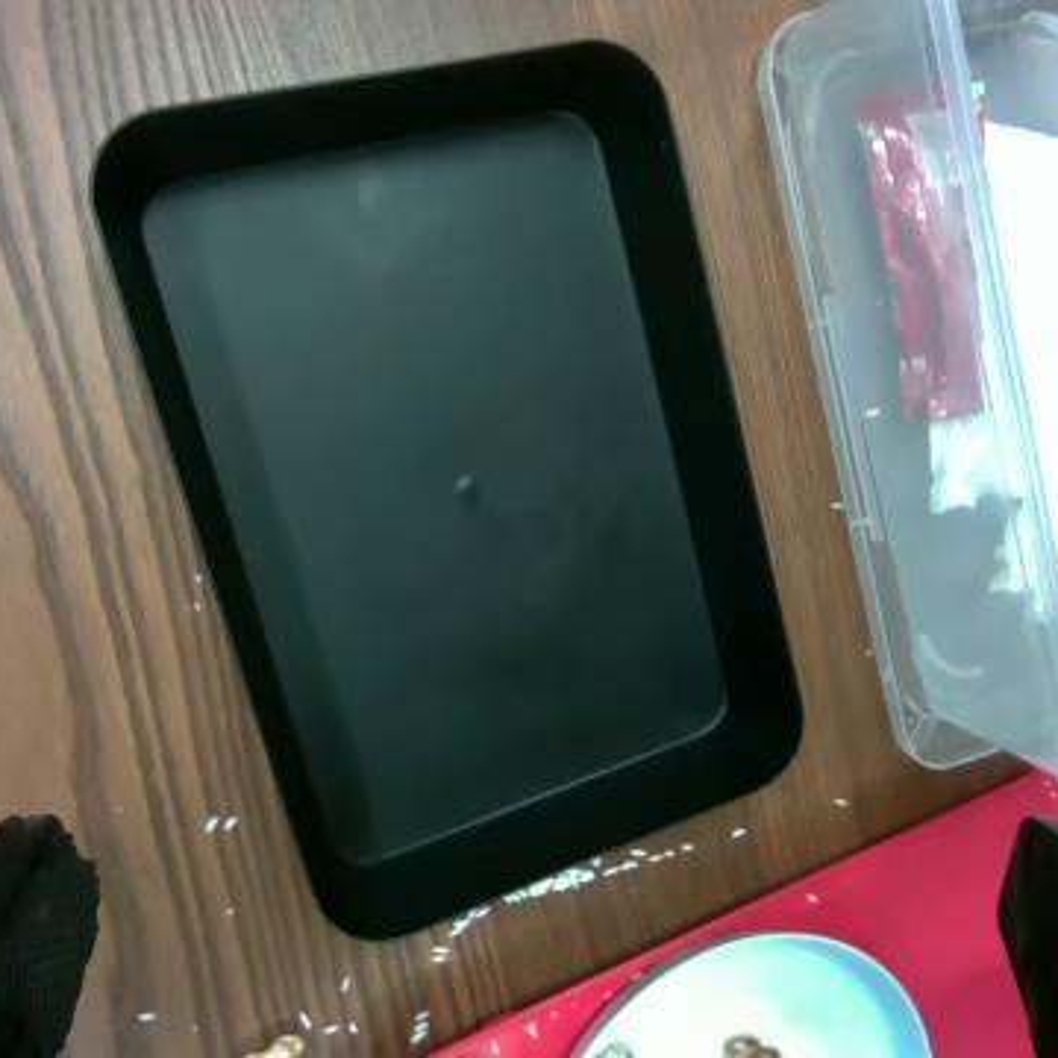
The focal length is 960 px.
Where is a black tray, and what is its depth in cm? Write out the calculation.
Position in the image: (401, 239)
Edges: (355, 79), (598, 850)
Apparent span = √((598 − 355)² + (850 − 79)²) = 808 px
Actual span ≈ 28.6 cm
Depth = focal length × actual span / apparent span = 960 × 28.6 / 808 = 34.0 cm
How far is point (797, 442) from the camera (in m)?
0.397
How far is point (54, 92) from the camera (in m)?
0.303
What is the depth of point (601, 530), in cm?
37.2
